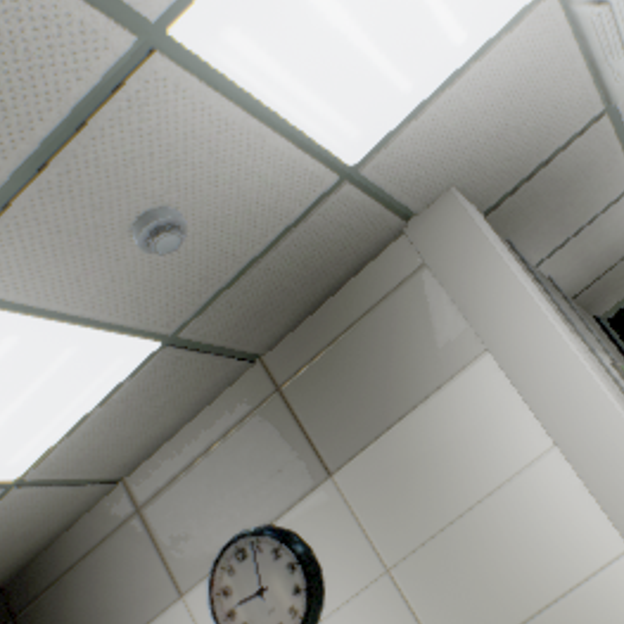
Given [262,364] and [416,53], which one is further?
[262,364]

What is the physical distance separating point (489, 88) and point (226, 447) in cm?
204

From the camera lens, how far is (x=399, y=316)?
3397 millimetres

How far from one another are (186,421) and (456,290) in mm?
1518

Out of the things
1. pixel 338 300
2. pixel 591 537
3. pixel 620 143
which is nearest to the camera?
pixel 591 537

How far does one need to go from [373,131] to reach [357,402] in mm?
1227

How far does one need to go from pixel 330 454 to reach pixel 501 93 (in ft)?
5.61

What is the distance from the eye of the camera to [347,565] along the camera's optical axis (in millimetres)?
3313

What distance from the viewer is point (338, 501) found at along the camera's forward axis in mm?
3395

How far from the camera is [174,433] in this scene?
3926 millimetres

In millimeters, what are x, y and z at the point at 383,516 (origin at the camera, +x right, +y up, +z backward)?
(323, -901, -3263)

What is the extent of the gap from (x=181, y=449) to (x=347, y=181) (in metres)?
1.69

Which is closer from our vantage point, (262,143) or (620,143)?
(262,143)

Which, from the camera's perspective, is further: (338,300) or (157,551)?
(157,551)

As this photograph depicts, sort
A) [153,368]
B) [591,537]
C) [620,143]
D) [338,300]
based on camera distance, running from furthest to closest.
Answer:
1. [620,143]
2. [338,300]
3. [153,368]
4. [591,537]

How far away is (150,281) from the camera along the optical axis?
9.50ft

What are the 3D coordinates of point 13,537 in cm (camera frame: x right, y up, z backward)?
(-140, -112, -397)

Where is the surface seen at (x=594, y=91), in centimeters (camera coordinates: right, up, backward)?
(126, 97, -328)

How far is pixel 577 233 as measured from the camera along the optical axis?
445 cm

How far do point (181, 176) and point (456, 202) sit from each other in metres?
1.28

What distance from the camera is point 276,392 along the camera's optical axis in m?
3.68

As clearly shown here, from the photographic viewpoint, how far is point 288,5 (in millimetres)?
2220

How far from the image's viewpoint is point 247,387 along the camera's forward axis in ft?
12.4
